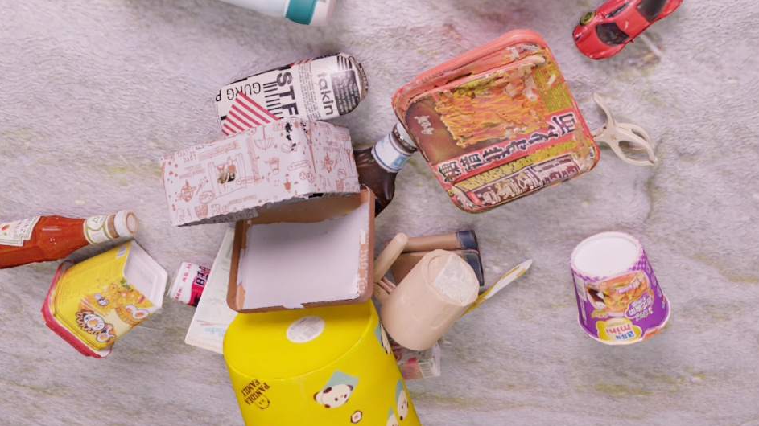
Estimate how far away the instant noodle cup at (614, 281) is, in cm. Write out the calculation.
Edge pixels: (619, 231), (619, 344)
Actual size: about 13.5 cm
Size in the image = 344 - 231 = 113 px
Focal length: about 740 px
Distance = focal length * actual size / size in the image = 740 * 13.5 / 113 = 88.4 cm
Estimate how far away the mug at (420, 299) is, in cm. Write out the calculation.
Edge pixels: (460, 256), (388, 335)
Actual size: about 13.0 cm
Size in the image = sqrt((460 - 388)^2 + (335 - 256)^2) = 107 px
Distance = focal length * actual size / size in the image = 740 * 13.0 / 107 = 89.9 cm
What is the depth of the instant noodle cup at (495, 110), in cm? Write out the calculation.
Edge pixels: (424, 158), (570, 90)
Actual size: about 16.6 cm
Size in the image = sqrt((570 - 424)^2 + (158 - 90)^2) = 161 px
Distance = focal length * actual size / size in the image = 740 * 16.6 / 161 = 76.3 cm
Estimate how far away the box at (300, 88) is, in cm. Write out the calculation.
Edge pixels: (217, 109), (366, 80)
Actual size: about 16.1 cm
Size in the image = sqrt((366 - 217)^2 + (109 - 80)^2) = 152 px
Distance = focal length * actual size / size in the image = 740 * 16.1 / 152 = 78.4 cm
